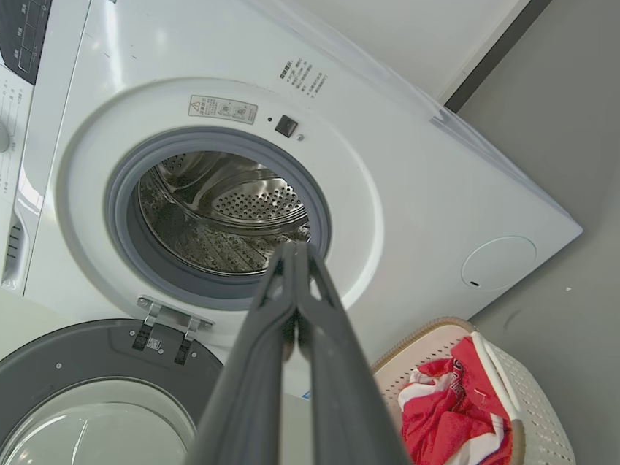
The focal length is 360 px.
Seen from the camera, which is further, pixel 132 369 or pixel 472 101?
pixel 472 101

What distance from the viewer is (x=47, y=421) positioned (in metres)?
0.492

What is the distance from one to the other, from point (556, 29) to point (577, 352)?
2.397ft

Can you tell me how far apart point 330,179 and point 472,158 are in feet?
0.597

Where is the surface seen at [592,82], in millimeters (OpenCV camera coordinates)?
(529, -281, 683)

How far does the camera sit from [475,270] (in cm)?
58.2

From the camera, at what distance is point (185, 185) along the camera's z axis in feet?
3.024

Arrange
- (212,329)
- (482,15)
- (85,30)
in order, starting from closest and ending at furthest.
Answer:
(85,30), (212,329), (482,15)

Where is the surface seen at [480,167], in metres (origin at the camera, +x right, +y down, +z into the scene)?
(0.219, -0.085, 0.473)

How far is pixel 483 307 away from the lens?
2.084 feet

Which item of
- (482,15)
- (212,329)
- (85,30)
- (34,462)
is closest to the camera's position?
(85,30)

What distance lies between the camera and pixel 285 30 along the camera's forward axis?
371 mm

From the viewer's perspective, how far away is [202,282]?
66.1 centimetres

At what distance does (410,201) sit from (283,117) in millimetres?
203

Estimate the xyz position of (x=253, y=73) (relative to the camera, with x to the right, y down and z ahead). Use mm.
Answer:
(-63, -177, 394)

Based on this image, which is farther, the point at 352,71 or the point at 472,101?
the point at 472,101

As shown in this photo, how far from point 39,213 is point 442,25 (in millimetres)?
962

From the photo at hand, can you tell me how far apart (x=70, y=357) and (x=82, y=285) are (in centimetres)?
11.6

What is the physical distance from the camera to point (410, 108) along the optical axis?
0.424 metres

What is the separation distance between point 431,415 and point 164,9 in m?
0.637

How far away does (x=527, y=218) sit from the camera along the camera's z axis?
0.526 m

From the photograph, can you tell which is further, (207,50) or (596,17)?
(596,17)

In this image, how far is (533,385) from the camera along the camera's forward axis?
1.589ft
